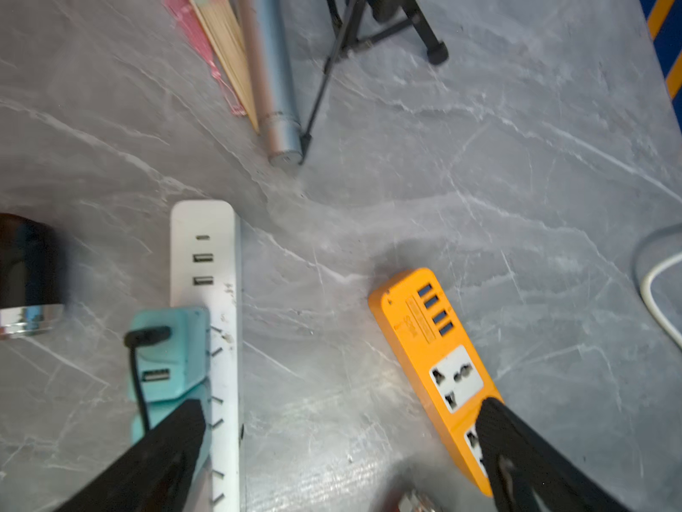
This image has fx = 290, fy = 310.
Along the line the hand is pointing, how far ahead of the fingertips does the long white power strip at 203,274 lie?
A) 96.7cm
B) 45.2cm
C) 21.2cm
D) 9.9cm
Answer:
D
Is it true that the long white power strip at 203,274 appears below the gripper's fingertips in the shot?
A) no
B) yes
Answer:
A
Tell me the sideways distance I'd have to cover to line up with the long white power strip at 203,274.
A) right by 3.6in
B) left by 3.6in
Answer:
B
